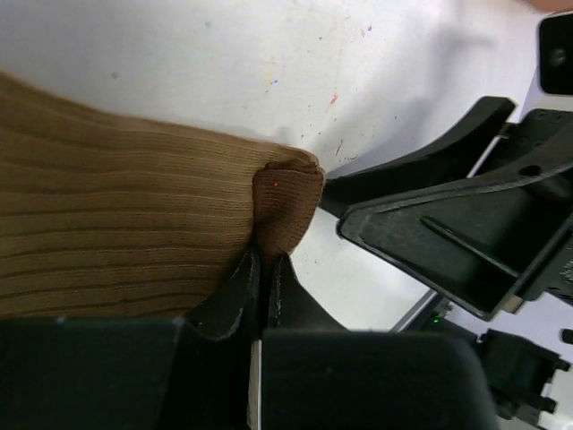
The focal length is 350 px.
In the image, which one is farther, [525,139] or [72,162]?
[525,139]

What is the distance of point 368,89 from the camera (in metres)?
0.194

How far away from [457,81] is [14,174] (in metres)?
0.309

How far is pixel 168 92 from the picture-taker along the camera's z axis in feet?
0.360

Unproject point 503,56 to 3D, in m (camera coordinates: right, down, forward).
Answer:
(0.226, -0.166, 0.359)

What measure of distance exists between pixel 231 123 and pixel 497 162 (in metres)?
0.146

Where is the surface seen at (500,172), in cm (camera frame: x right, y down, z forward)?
(9.0, -1.9, 14.6)

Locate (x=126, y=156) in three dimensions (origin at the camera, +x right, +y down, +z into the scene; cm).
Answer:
(-4.6, -1.8, 10.2)

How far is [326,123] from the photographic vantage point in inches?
6.91

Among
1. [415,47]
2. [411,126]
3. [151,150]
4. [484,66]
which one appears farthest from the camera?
[484,66]

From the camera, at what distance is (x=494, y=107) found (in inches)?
7.49

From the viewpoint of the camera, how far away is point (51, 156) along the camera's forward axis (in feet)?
0.292

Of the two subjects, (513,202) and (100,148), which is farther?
(513,202)

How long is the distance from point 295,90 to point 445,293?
11.0 cm

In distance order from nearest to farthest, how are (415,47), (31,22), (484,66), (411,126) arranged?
1. (31,22)
2. (415,47)
3. (411,126)
4. (484,66)

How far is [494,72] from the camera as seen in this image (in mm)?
356

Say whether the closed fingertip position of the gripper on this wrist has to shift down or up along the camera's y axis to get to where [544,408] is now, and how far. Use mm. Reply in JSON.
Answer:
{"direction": "down", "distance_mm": 173}

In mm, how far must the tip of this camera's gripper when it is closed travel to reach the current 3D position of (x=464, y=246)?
84

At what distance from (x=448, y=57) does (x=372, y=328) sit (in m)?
0.242

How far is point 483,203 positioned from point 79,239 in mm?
151

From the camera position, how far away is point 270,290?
9.9 centimetres

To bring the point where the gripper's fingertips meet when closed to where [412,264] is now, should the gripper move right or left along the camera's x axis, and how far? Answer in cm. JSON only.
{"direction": "right", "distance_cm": 6.1}

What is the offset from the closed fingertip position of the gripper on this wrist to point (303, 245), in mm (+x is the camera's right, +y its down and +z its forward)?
(16, -2, 49)

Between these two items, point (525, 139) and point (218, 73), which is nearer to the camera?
point (218, 73)

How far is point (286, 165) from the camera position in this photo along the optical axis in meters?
0.142

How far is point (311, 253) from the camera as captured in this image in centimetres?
20.6
